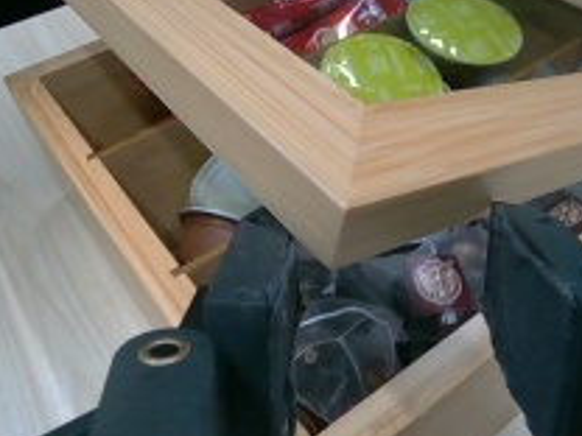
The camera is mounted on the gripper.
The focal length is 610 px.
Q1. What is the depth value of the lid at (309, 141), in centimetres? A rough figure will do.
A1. 9 centimetres

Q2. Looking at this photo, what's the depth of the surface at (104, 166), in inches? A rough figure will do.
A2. 9 inches

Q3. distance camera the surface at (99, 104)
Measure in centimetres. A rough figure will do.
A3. 30 centimetres

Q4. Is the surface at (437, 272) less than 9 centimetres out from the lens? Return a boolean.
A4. false

